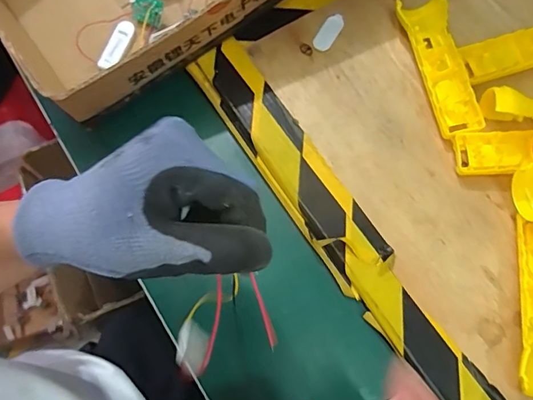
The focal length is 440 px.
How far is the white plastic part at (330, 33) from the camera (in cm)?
48.8
